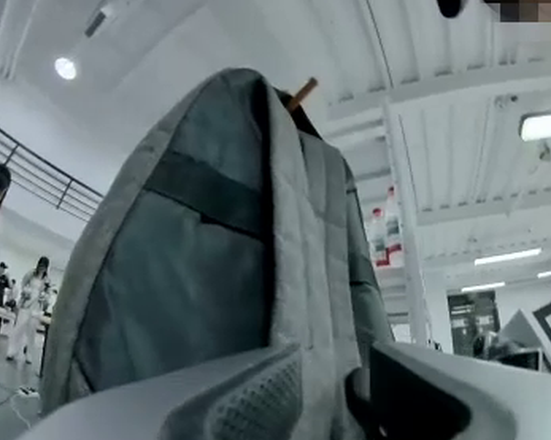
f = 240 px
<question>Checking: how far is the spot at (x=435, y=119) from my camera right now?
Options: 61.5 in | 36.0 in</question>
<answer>61.5 in</answer>
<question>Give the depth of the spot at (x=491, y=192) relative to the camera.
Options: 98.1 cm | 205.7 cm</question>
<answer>205.7 cm</answer>
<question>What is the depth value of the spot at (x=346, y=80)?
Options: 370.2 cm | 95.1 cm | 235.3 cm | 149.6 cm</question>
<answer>149.6 cm</answer>
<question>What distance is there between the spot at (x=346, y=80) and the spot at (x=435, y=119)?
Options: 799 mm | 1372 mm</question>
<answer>799 mm</answer>
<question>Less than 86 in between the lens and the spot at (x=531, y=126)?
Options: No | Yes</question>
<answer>Yes</answer>
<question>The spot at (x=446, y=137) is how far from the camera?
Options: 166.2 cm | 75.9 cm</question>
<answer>166.2 cm</answer>
